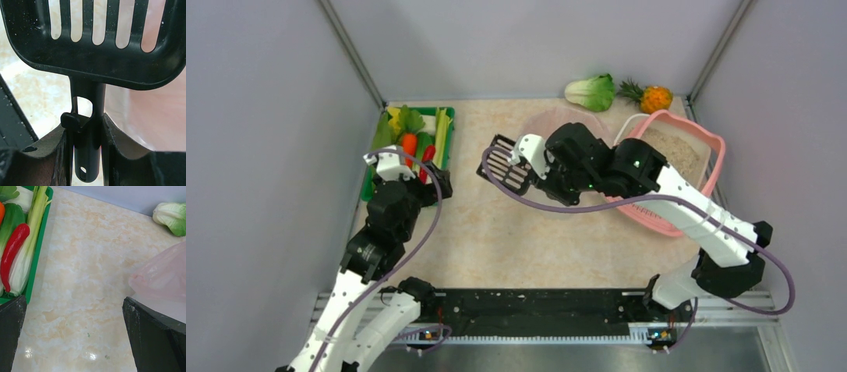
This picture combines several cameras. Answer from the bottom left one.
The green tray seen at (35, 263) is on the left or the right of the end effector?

Left

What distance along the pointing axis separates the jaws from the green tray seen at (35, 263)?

About 19.7 cm

